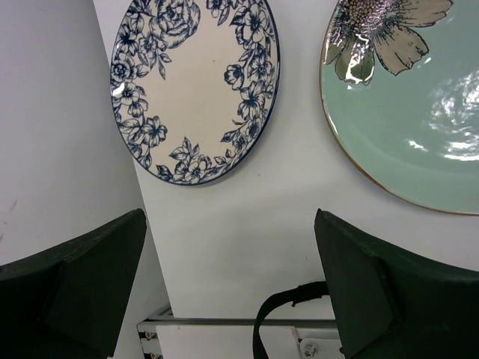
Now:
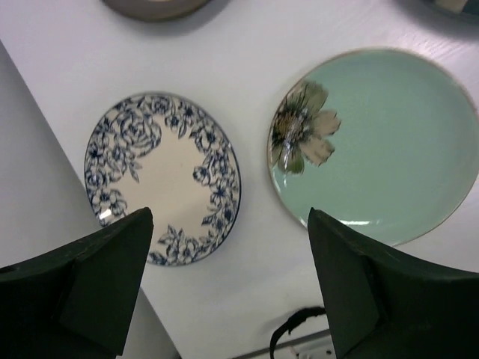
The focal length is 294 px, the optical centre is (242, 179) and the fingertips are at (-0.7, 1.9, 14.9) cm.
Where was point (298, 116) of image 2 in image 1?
out of view
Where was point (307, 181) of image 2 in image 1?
[374, 94]
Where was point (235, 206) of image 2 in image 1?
[264, 117]
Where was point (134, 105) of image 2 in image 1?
out of view
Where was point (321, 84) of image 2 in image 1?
out of view
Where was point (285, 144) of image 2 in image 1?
[354, 36]
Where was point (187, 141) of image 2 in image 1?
[227, 30]
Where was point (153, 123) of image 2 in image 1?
[194, 5]
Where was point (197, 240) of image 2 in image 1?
[212, 159]
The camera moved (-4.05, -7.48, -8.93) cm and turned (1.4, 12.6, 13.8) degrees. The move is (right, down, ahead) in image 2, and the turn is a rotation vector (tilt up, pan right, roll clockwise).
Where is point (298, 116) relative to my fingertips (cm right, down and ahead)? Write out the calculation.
Match in image 1: out of view, so can't triangulate
Depth by eye ~ 31.3 cm
Right of the camera = (x - centre x) * depth / focal length = (298 - 242) * 31.3 / 294 = 6.0 cm
Down from the camera = (y - centre y) * depth / focal length = (116 - 179) * 31.3 / 294 = -6.7 cm
From the fingertips = (right, down, depth) - fingertips = (6.0, -6.7, 31.3) - (-0.7, 1.9, 14.9) = (6.7, -8.6, 16.4) cm
Between the fingers? no
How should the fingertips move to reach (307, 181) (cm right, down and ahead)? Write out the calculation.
Match in image 1: (374, 94)
Lens distortion: small
Corrected for the turn = (374, 94) rotated by (-1.4, -12.6, -13.8) degrees = (281, 87)
Disparity in y = 87 - 181 = -94 px
Pixels from centre = 87 - 179 = -92 px
Depth = (focal length * move down - pixels from centre * move ahead) / disparity = (294 * (-7.48) - (-92) * (-8.93)) / (-94) = (-2199.12 - 821.56) / (-94) = -3020.68 / (-94) = 32.1 cm
Right of the camera = (x - centre x) * depth / focal length = (307 - 242) * 32.1 / 294 = 7.1 cm
Down from the camera = (y - centre y) * depth / focal length = (181 - 179) * 32.1 / 294 = 0.2 cm
From the fingertips = (right, down, depth) - fingertips = (7.1, 0.2, 32.1) - (-0.7, 1.9, 14.9) = (7.8, -1.7, 17.2) cm
Between the fingers? no
